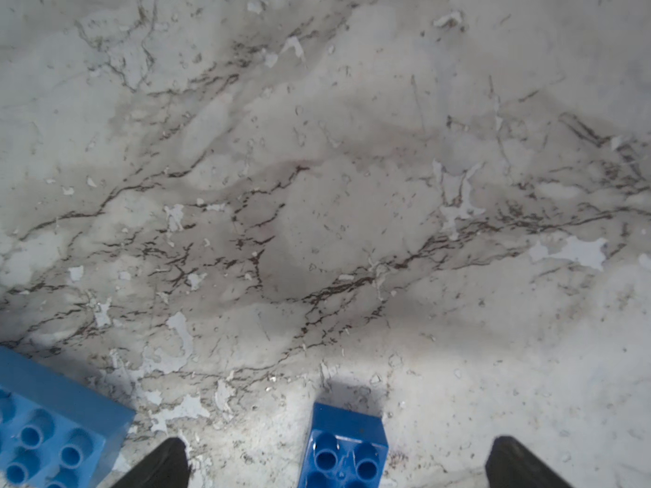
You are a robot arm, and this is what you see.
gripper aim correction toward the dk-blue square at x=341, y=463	0.1 in to the right / 1.1 in down
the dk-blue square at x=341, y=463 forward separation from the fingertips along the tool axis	0.7 in
